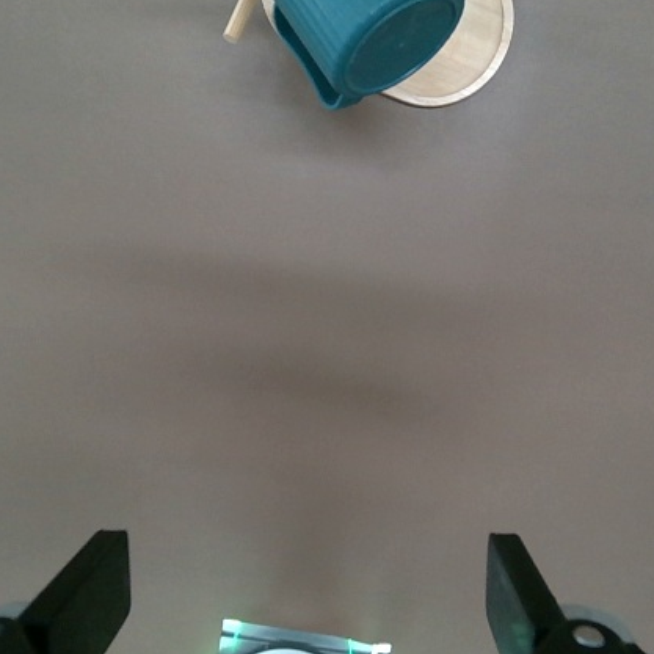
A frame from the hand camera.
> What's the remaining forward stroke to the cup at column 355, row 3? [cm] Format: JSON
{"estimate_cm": 11.7}
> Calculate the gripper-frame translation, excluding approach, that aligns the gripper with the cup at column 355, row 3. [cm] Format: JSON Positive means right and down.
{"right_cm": 1.2, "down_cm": -18.9}
